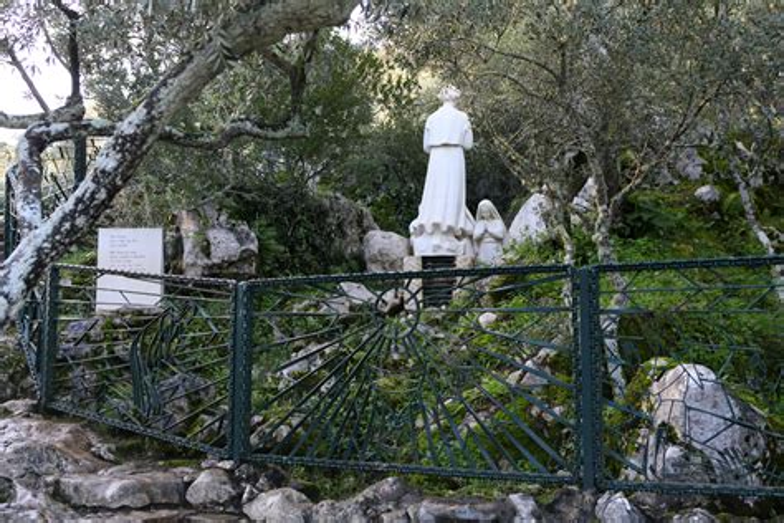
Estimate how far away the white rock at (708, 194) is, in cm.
988.3
